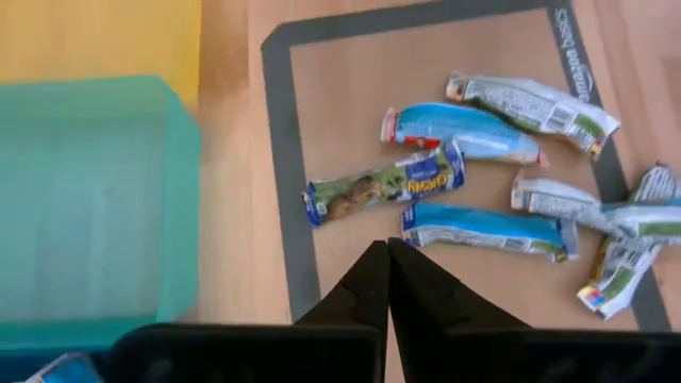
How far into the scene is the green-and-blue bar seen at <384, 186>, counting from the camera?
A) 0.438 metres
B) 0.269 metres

B) 0.269 metres

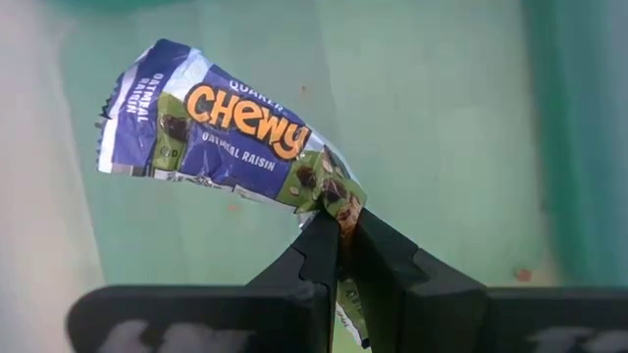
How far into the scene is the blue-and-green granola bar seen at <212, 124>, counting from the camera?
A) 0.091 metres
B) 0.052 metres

A) 0.091 metres

